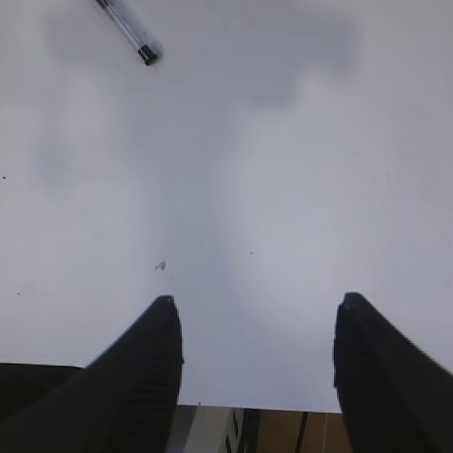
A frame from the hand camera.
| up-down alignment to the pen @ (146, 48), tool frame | Up 4.8 cm |
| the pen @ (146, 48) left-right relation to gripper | Left |
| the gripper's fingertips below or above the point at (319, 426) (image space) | Above |
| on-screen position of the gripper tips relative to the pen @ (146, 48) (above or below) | Below |
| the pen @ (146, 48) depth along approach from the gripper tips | 17.3 cm |
